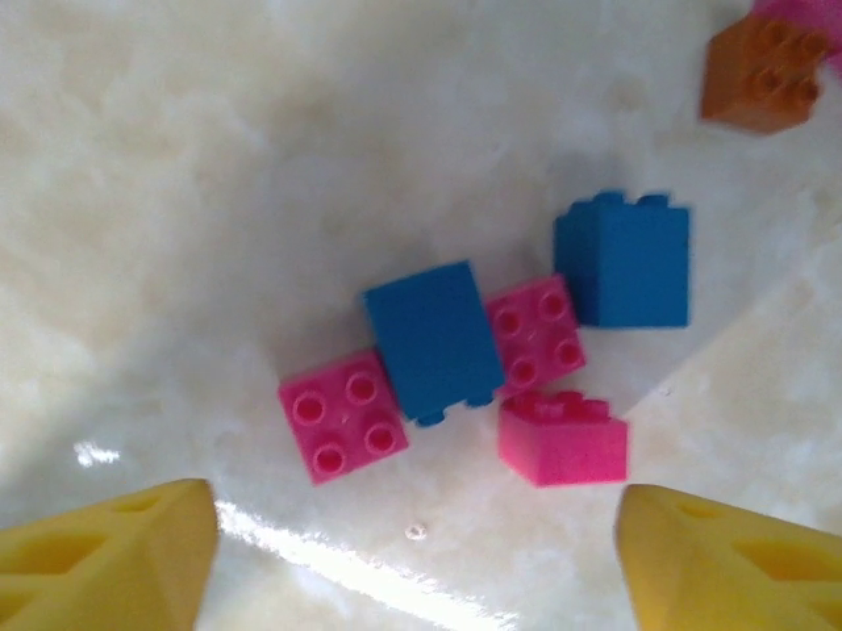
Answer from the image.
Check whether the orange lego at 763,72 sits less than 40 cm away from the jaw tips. yep
